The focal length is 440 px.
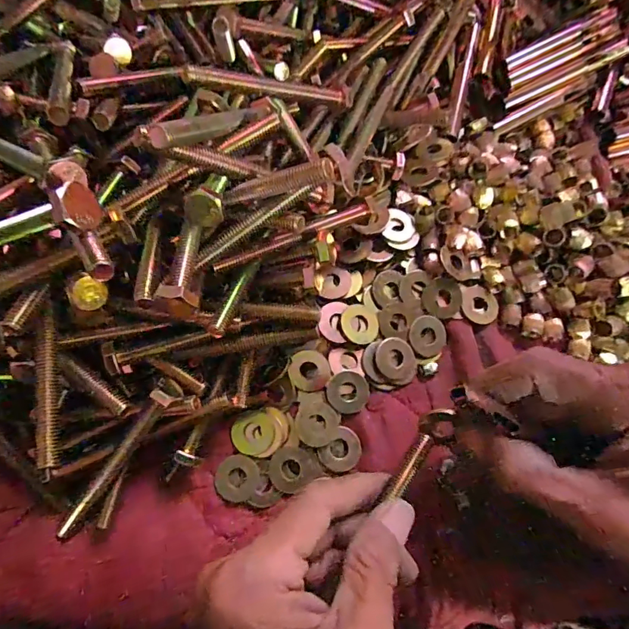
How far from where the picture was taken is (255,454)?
0.245 m

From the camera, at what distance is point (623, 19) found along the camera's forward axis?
0.323 metres

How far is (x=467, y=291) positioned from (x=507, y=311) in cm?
2.8

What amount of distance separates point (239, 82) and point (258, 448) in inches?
7.81

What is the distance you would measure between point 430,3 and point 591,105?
0.137 m

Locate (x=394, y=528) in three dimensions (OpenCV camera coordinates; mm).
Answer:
(35, 96, 197)

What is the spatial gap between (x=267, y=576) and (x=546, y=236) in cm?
25.0

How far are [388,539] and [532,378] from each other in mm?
91

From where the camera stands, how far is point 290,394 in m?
0.257

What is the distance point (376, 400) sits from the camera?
26.3 centimetres

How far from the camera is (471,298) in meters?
0.285

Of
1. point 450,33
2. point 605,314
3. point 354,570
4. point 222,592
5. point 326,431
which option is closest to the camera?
point 222,592

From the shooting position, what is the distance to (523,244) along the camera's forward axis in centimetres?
28.6

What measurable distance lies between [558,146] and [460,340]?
16.2 centimetres

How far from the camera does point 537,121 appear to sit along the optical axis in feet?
1.082

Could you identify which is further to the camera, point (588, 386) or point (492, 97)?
point (492, 97)

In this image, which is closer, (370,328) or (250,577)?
(250,577)

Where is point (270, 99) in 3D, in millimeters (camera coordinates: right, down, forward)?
(-25, -116, 243)

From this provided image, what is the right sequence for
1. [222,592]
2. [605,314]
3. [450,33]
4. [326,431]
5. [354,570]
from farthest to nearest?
1. [450,33]
2. [605,314]
3. [326,431]
4. [354,570]
5. [222,592]

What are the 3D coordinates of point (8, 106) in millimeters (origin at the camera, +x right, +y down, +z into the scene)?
(-145, -98, 204)

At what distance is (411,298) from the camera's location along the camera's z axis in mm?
280

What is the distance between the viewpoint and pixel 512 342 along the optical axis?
28.5 cm

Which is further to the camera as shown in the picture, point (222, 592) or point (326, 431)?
point (326, 431)
